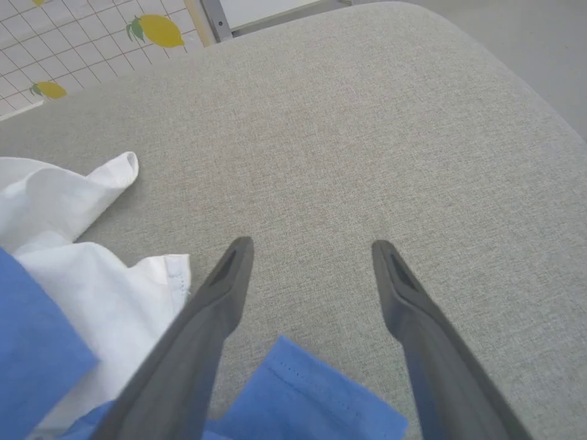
Operator: Can you tell me whether the spot at pixel (93, 296) or the spot at pixel (402, 398) is closer to the camera?
Robot: The spot at pixel (402, 398).
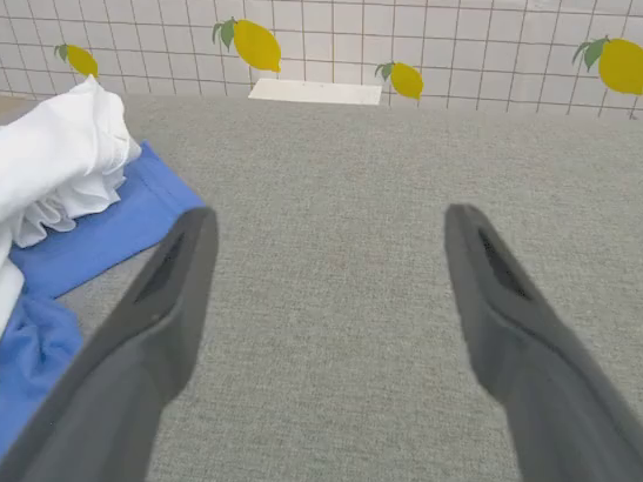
Operator: Can you tell me whether the spot at pixel (376, 180) or the spot at pixel (47, 77) is closer to the camera?
Robot: The spot at pixel (376, 180).
